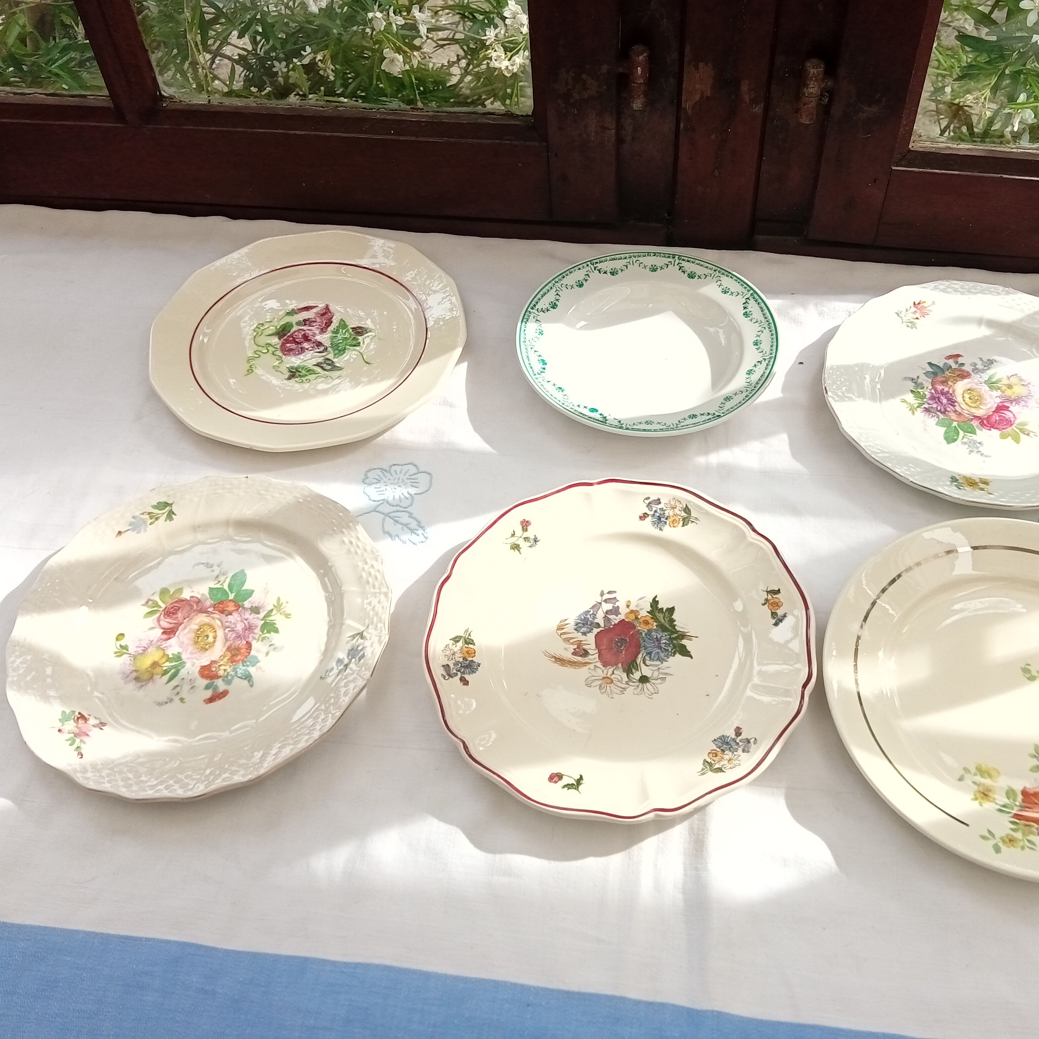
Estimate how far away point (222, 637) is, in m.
0.709
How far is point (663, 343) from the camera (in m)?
0.850
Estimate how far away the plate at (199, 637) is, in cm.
72.1
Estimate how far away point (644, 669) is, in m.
0.705
